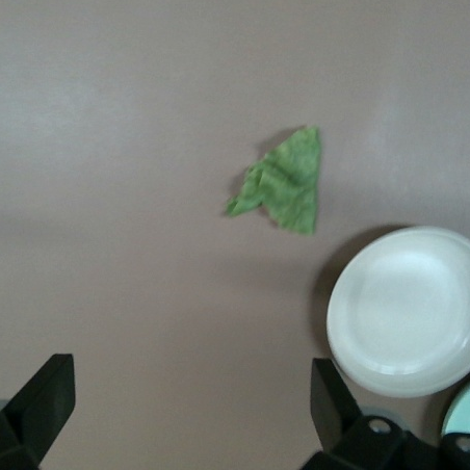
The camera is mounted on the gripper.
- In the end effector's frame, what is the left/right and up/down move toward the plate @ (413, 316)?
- Right: 23.6cm; down: 7.1cm.
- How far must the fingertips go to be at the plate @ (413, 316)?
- ~38.6cm.
